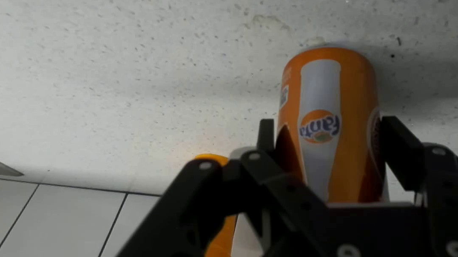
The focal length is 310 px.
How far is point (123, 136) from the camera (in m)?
0.319
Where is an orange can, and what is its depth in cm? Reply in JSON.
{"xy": [328, 152], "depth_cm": 12.6}
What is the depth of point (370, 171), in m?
0.127
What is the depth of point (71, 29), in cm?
19.8
